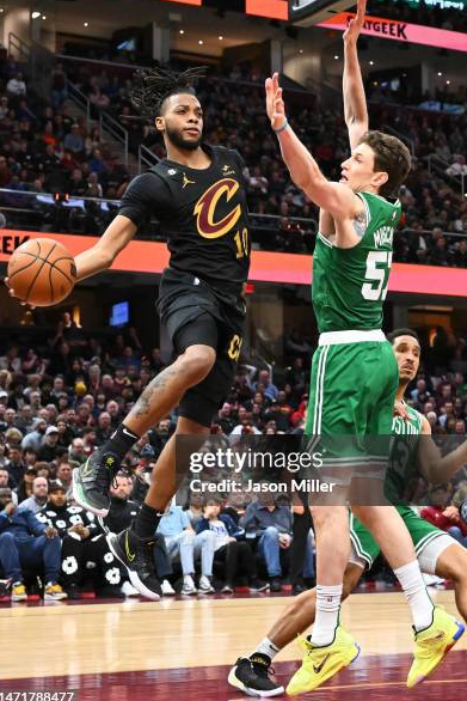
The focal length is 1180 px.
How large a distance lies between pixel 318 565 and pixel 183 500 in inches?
345

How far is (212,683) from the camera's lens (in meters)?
6.57

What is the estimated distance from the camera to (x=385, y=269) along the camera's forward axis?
5629 mm

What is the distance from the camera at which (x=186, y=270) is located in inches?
240

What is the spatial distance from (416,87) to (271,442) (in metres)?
21.4

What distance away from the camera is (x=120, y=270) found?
2317cm

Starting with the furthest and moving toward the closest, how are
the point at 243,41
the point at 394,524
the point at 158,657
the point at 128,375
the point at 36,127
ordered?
the point at 243,41 → the point at 36,127 → the point at 128,375 → the point at 158,657 → the point at 394,524

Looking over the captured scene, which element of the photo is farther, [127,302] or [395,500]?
[127,302]

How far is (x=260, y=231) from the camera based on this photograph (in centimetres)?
2398

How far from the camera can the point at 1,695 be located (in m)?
6.02

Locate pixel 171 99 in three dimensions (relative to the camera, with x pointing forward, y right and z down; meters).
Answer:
(6.21, -0.33, -1.32)

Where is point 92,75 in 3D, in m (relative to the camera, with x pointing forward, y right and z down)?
(28.47, -3.42, -6.64)

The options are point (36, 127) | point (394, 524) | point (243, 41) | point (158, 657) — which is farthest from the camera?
point (243, 41)

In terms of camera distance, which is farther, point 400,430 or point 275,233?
point 275,233

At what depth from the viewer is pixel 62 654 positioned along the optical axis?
803 cm

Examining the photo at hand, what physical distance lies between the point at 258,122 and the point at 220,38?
5.67 m

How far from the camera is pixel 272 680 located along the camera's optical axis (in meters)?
6.44

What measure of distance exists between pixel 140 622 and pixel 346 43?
5887mm

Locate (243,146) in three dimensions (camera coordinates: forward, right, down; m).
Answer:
(28.05, 0.23, -4.86)

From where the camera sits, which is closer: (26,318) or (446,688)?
(446,688)

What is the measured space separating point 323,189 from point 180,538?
907 centimetres

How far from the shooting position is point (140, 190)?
19.7 feet

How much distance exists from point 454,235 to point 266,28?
10.4 metres
